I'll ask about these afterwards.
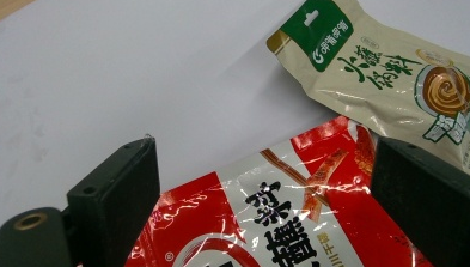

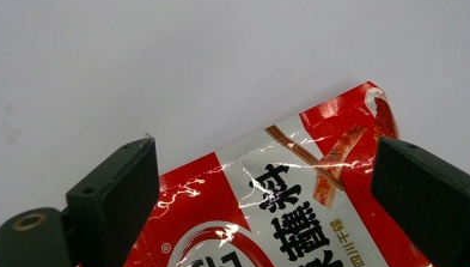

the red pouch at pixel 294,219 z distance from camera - 148 mm.
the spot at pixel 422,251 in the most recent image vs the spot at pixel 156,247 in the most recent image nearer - The spot at pixel 422,251 in the most recent image.
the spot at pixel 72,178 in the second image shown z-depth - 172 mm.
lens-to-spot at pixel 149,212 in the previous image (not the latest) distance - 92 mm.
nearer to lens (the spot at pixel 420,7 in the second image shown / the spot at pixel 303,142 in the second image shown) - The spot at pixel 303,142 in the second image shown.
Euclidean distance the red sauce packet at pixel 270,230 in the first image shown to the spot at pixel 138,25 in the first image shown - 234 mm.
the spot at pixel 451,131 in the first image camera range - 170 mm.
